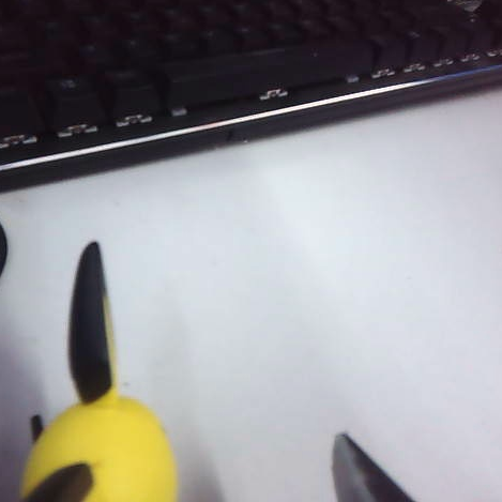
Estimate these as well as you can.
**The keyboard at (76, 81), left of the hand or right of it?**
left

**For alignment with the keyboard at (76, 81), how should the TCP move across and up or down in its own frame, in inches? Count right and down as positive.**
-1.3, -1.8

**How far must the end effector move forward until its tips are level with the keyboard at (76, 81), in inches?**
4.8

